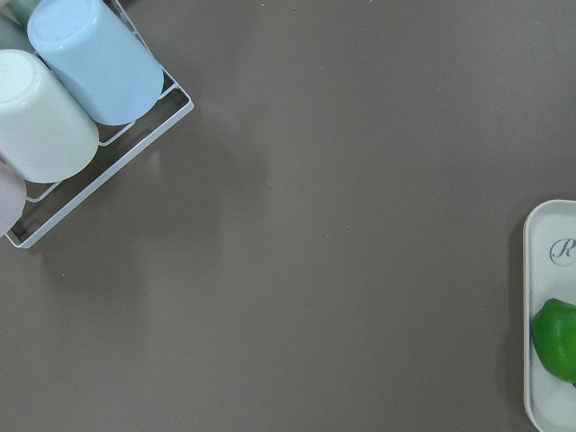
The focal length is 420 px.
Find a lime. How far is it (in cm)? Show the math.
Position in the image: (556, 340)
Opposite edges: (553, 298), (553, 374)
Size in the image = 374 - 298 = 76 px
True size ~ 6.6 cm
Distance = focal length * true size / size in the image = 420 * 6.6 / 76 = 36.5 cm
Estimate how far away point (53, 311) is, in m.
0.410
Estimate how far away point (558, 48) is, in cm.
44.6
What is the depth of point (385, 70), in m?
0.446
